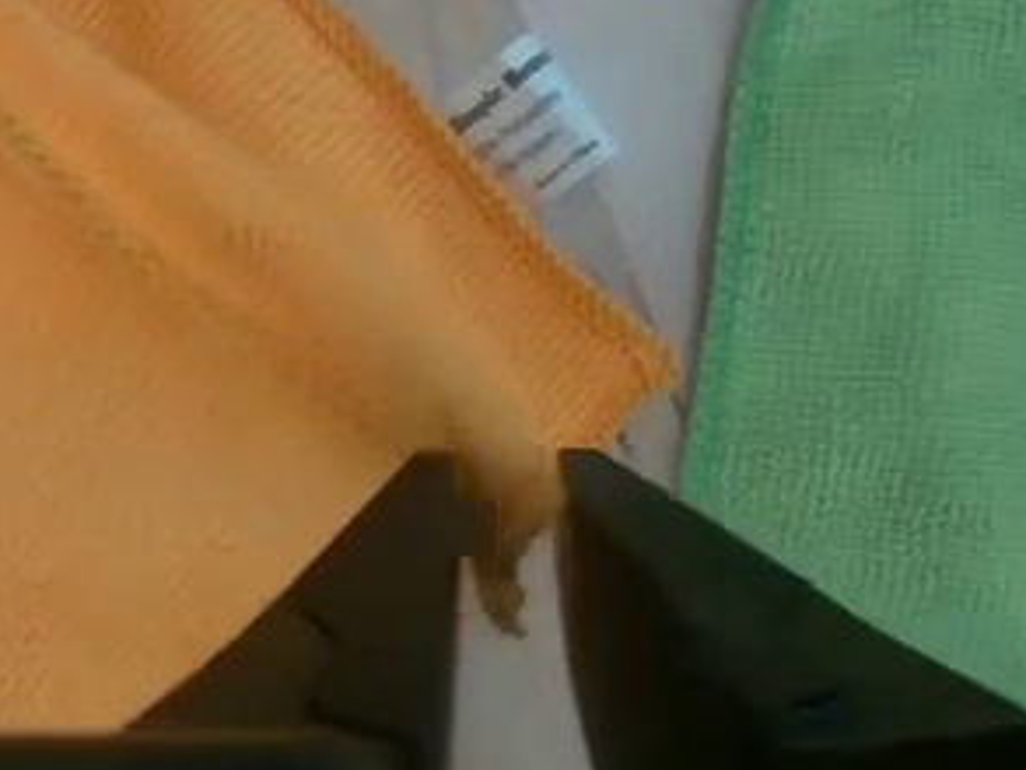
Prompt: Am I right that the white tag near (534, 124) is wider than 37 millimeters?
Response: no

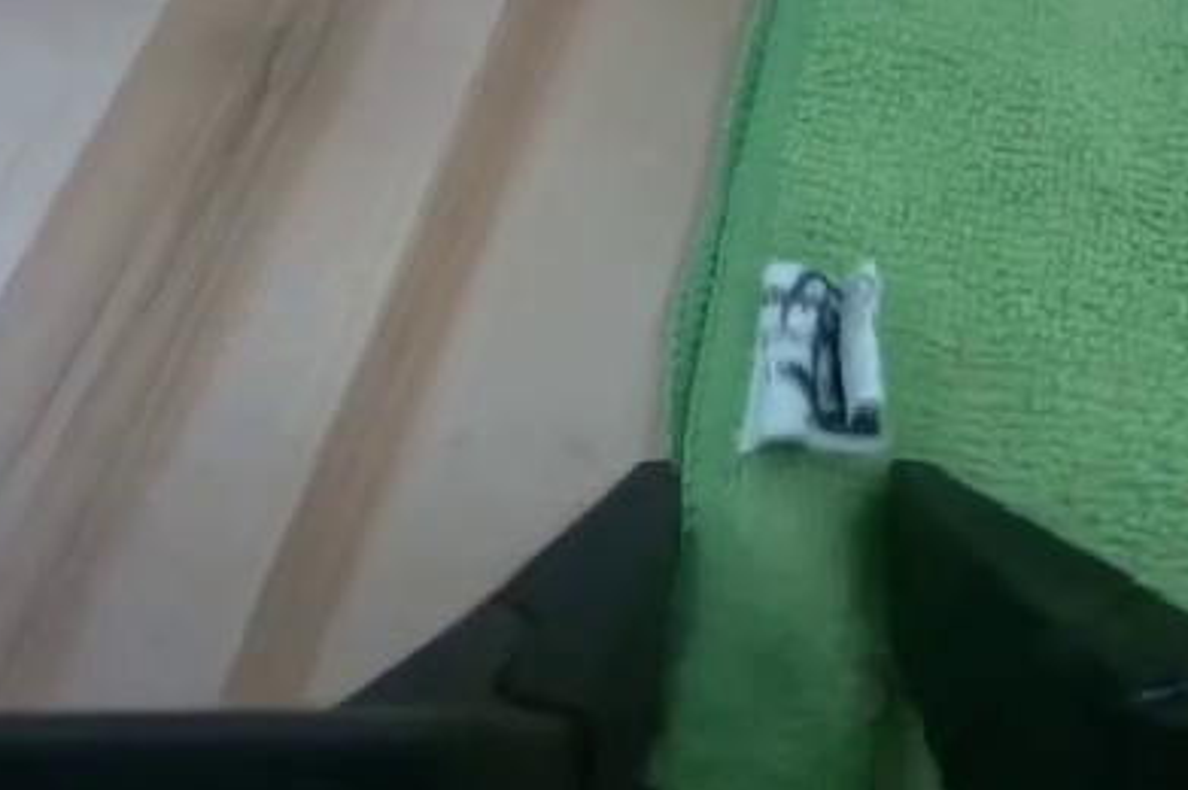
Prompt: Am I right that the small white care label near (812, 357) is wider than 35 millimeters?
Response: no

